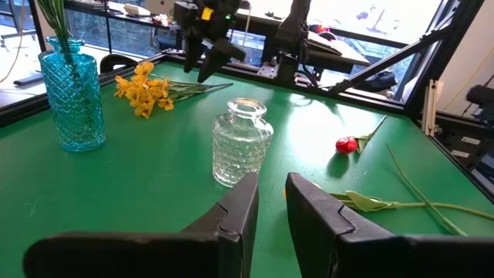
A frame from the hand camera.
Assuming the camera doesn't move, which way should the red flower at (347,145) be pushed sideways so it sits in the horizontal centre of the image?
Left
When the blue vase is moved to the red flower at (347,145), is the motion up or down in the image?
Down
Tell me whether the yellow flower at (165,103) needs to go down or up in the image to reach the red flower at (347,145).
Down
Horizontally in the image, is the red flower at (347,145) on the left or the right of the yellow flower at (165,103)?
Right
